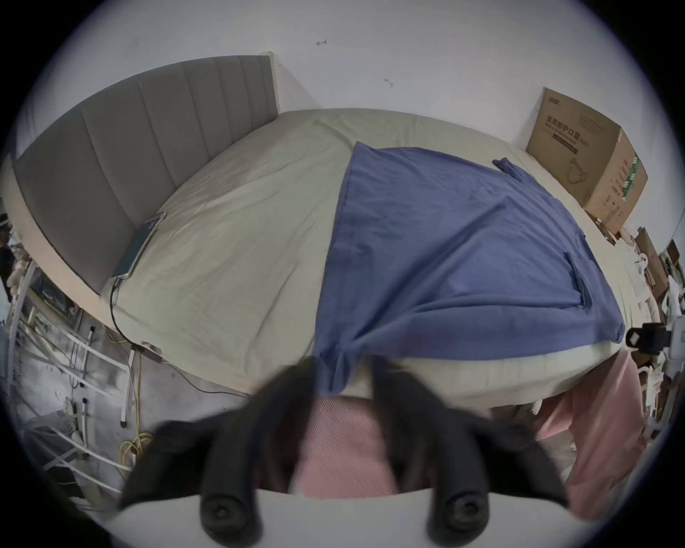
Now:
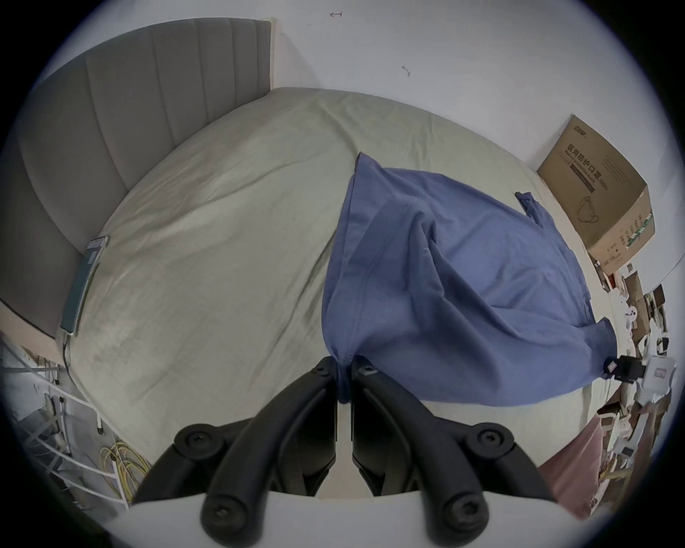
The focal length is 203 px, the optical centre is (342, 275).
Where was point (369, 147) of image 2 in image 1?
[362, 140]
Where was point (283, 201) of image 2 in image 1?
[304, 175]
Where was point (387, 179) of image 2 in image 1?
[377, 154]
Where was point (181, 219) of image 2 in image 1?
[231, 192]
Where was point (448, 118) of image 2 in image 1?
[433, 117]
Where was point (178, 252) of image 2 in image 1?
[232, 207]
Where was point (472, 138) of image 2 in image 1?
[454, 129]
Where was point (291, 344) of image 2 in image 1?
[315, 237]
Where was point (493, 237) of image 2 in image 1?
[463, 184]
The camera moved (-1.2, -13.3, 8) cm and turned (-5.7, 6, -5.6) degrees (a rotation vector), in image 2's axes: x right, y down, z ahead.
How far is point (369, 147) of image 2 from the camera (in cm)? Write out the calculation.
In image 1: (362, 140)
Lens distortion: too large to triangulate
Depth ~ 34.3 cm
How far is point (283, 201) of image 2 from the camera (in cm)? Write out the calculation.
In image 1: (304, 175)
Lens distortion: too large to triangulate
Depth ~ 23.6 cm
